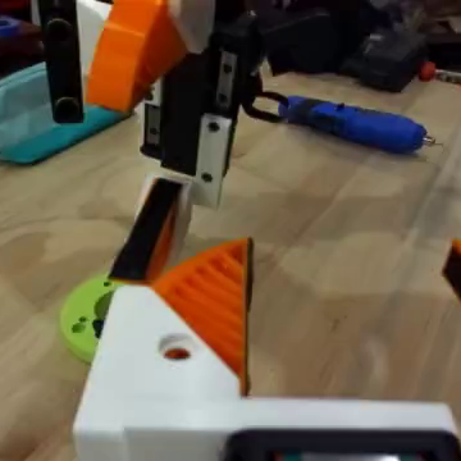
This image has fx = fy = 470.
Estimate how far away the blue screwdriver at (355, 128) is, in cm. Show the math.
True size: about 4.5 cm
Opposite edges: (352, 141), (361, 108)
Size in the image = sqrt((361 - 352)^2 + (141 - 108)^2) = 34 px
Depth = focal length * true size / size in the image = 470 * 4.5 / 34 = 62.2 cm
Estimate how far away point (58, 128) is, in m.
0.607
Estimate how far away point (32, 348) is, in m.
0.358
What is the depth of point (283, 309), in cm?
39.5
